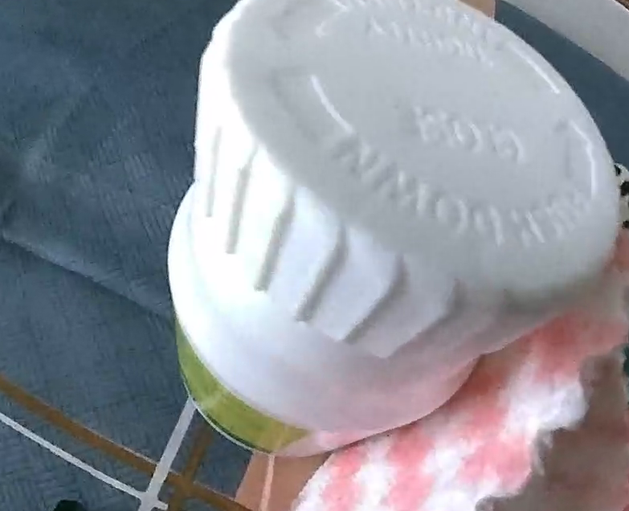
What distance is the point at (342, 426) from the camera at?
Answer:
7 centimeters
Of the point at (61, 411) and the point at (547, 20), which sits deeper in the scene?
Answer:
the point at (547, 20)
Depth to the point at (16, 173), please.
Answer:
14 centimeters
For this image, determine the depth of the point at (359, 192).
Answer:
4 centimeters
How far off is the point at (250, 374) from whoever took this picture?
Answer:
7 centimeters
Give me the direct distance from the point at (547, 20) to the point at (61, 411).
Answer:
41 centimeters
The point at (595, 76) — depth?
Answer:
28 centimeters
